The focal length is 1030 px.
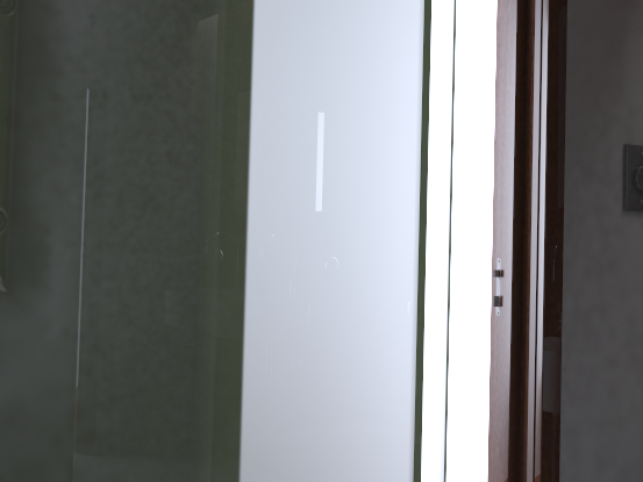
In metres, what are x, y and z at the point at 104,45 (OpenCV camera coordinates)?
(-0.23, -0.21, 1.10)

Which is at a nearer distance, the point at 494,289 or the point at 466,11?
the point at 494,289

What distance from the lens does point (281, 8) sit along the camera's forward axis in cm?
120

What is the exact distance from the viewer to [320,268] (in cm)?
123

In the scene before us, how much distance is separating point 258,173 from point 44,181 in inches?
9.5

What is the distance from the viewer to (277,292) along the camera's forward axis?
3.95 ft

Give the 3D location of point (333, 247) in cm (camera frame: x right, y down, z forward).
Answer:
(1, 1, 124)

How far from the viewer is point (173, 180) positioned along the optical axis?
3.74 feet

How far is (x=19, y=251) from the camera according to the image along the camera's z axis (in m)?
1.06

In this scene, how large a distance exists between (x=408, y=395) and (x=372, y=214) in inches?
9.1

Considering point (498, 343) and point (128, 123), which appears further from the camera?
point (498, 343)

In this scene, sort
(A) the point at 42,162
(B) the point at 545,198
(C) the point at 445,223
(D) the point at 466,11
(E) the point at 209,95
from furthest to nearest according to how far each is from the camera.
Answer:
(D) the point at 466,11, (B) the point at 545,198, (C) the point at 445,223, (E) the point at 209,95, (A) the point at 42,162

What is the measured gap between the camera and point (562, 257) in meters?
2.40

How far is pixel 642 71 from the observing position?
252 centimetres

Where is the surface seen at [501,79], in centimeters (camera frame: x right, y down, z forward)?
(44, -39, 247)

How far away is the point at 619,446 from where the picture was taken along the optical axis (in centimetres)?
250

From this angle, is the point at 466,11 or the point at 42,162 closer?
the point at 42,162

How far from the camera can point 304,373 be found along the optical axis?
1223 mm

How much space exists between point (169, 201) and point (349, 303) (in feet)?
0.85

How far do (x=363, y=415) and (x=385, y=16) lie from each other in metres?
0.49

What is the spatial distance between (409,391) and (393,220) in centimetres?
22

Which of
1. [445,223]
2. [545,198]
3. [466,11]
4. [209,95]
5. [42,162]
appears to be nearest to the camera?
[42,162]

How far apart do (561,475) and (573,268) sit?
483 mm
